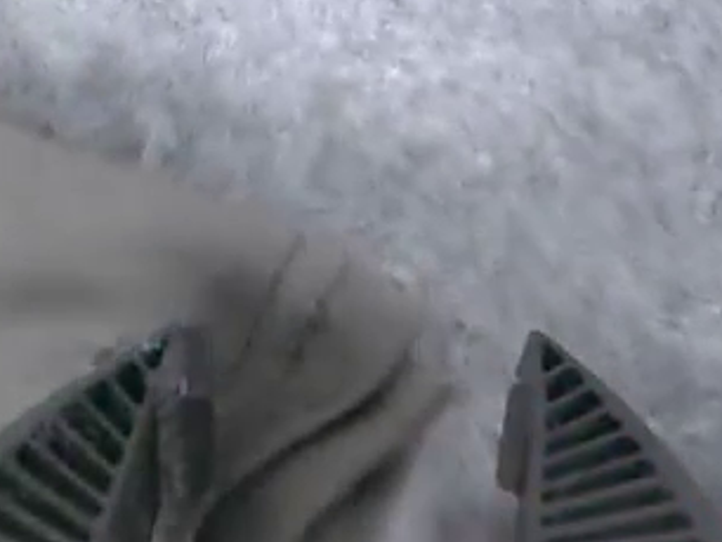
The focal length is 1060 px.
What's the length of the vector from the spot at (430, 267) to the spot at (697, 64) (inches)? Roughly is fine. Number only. 2
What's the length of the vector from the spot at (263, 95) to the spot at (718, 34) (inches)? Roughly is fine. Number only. 3
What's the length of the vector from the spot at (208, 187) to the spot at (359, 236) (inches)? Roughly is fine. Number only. 1
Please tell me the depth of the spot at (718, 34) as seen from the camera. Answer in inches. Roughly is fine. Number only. 7
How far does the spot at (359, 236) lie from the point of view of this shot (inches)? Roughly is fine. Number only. 7
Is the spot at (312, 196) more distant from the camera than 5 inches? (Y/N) Y
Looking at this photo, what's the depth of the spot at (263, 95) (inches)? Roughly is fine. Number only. 7
